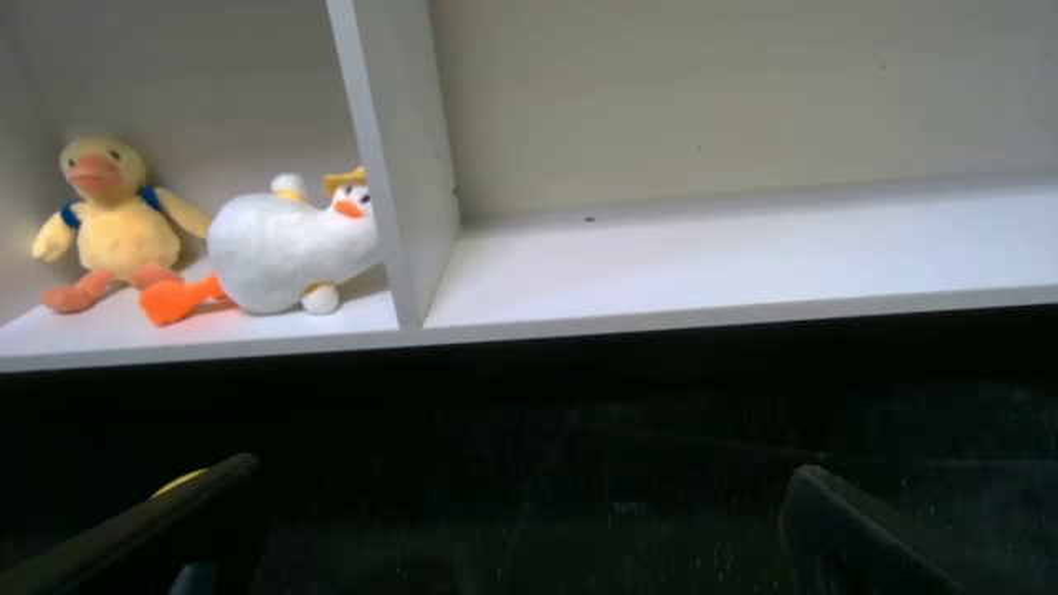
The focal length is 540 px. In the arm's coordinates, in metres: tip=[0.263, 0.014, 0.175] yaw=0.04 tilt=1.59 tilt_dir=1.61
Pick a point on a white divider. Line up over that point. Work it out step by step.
White divider: pixel (384, 35)
Going straight down, the gripper lands: below the picture
Gap right in the picture ≈ -0.073 m
Gap up in the picture ≈ 0.247 m
Picture right, in the arm's axes = (cos(yaw), sin(yaw)) = (cos(0.04), sin(0.04)) = (0.999, 0.040)
Picture up, in the arm's axes = (-sin(yaw), cos(yaw)) = (-0.040, 0.999)
Move = gap right × picture right + gap up × picture up = -0.073 × (0.999, 0.040) + 0.247 × (-0.040, 0.999) = (-0.083, 0.244) m
New position = tip + move = (0.263, 0.014) + (-0.083, 0.244) = (0.180, 0.258) m
Distance to move = √((-0.083)² + 0.244²) = 0.258 m
Already lined up (within 0.02 m)? 0.258 ≥ 0.02, so no
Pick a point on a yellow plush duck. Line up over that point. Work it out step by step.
Yellow plush duck: pixel (116, 222)
Going straight down, the gripper lands: below the picture
Gap right in the picture ≈ -0.311 m
Gap up in the picture ≈ 0.297 m
Picture right, in the arm's axes = (cos(yaw), sin(yaw)) = (cos(0.04), sin(0.04)) = (0.999, 0.040)
Picture up, in the arm's axes = (-sin(yaw), cos(yaw)) = (-0.040, 0.999)
Move = gap right × picture right + gap up × picture up = -0.311 × (0.999, 0.040) + 0.297 × (-0.040, 0.999) = (-0.323, 0.284) m
New position = tip + move = (0.263, 0.014) + (-0.323, 0.284) = (-0.060, 0.298) m
Distance to move = √((-0.323)² + 0.284²) = 0.430 m
Already lined up (within 0.02 m)? 0.430 ≥ 0.02, so no
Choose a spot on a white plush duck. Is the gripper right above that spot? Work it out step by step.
White plush duck: pixel (291, 248)
Going straight down, the gripper lands: below the picture
Gap right in the picture ≈ -0.150 m
Gap up in the picture ≈ 0.224 m
Picture right, in the arm's axes = (cos(yaw), sin(yaw)) = (cos(0.04), sin(0.04)) = (0.999, 0.040)
Picture up, in the arm's axes = (-sin(yaw), cos(yaw)) = (-0.040, 0.999)
Move = gap right × picture right + gap up × picture up = -0.150 × (0.999, 0.040) + 0.224 × (-0.040, 0.999) = (-0.159, 0.218) m
New position = tip + move = (0.263, 0.014) + (-0.159, 0.218) = (0.104, 0.232) m
Distance to move = √((-0.159)² + 0.218²) = 0.270 m
Lined up (within 0.02 m)? 0.270 ≥ 0.02, so no
